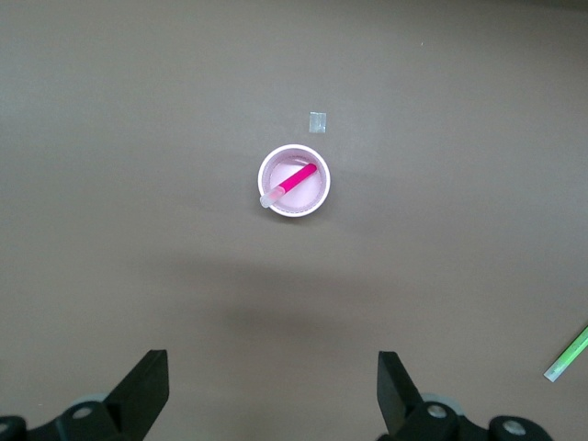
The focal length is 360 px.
[request] What depth would a depth sensor at the camera report for pixel (149, 223)? In m, please.
[reply] 0.536 metres.
[request] Range to pixel (546, 124)? In m, please.
[reply] 0.518 metres.
[request] What distance separates pixel (308, 130) from the camera? In m, please.
[reply] 0.521 metres.
[request] Estimate the camera's range to pixel (519, 331). In m, please.
[reply] 0.552 metres.
